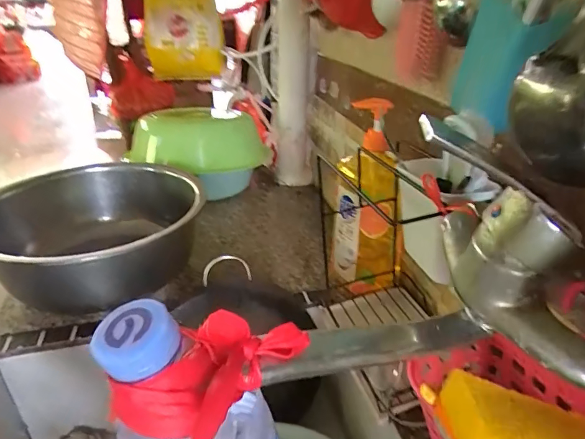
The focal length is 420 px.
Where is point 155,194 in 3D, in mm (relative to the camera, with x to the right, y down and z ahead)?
(-254, -47, 802)

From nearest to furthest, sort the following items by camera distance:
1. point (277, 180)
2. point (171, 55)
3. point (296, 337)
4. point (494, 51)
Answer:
point (296, 337)
point (494, 51)
point (277, 180)
point (171, 55)

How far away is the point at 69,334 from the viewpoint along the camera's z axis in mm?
615

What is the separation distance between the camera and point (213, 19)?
3.799 ft

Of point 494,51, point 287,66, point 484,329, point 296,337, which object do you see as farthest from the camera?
point 287,66

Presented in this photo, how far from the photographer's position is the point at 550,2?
0.904 ft

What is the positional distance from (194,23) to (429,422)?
45.86 inches

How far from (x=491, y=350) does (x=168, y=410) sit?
1.146ft

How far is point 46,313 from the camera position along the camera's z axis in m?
0.618

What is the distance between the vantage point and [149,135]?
97.8cm

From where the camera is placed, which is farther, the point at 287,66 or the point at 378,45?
the point at 287,66

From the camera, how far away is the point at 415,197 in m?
0.552

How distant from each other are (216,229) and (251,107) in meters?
0.515

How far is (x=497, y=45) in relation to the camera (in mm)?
369

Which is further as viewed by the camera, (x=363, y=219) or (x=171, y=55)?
(x=171, y=55)

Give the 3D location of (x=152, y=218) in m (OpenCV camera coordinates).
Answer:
(-0.263, -0.002, 0.815)

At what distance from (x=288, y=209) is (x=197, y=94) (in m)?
0.562

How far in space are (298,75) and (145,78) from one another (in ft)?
1.708

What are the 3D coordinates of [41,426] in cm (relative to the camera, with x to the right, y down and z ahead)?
(-36.3, 30.0, 63.4)

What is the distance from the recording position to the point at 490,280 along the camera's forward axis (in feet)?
0.821

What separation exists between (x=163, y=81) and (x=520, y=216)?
1.220 metres

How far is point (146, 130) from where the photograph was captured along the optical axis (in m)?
0.970

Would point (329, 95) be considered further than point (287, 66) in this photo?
No
